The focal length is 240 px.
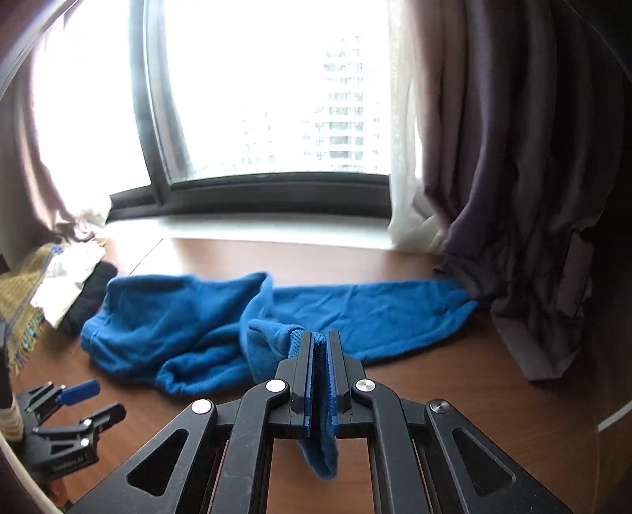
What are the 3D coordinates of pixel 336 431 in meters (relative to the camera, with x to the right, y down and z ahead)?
(0.006, 0.050, 0.063)

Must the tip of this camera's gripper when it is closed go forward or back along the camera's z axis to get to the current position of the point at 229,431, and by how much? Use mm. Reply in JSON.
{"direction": "back", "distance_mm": 70}

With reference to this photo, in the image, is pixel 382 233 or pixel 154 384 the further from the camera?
pixel 382 233

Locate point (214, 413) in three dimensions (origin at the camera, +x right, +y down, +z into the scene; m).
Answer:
(-0.032, 0.044, 0.060)

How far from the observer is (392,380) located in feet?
0.866

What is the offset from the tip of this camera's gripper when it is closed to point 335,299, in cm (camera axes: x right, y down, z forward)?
(2.6, 0.6, 23.1)

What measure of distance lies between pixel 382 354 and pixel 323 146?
45.6 centimetres

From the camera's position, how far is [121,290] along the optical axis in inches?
11.03

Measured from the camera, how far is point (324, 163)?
1.744ft

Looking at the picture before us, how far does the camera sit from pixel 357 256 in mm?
451

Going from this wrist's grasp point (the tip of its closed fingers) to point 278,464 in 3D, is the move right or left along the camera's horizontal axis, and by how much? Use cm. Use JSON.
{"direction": "left", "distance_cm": 4.3}

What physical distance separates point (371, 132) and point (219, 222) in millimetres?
429

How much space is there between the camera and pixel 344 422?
6.2 centimetres

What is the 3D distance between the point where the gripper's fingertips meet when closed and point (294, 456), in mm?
177

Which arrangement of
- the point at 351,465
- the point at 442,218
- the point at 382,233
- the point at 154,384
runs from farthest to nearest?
the point at 382,233 > the point at 442,218 > the point at 154,384 > the point at 351,465

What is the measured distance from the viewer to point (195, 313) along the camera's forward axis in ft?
0.967

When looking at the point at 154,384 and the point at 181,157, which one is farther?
the point at 181,157

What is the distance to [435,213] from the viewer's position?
1.064 ft

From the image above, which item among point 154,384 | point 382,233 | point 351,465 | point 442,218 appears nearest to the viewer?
point 351,465

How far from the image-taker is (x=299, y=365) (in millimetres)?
85

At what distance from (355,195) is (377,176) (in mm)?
69

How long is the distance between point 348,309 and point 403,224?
209 millimetres

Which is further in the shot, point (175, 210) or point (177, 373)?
point (175, 210)

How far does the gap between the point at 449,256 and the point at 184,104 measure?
0.714 meters

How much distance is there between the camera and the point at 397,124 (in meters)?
0.301

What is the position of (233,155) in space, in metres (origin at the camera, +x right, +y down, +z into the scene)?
(-0.221, -0.301, 0.555)

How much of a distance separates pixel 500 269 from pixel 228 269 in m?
0.466
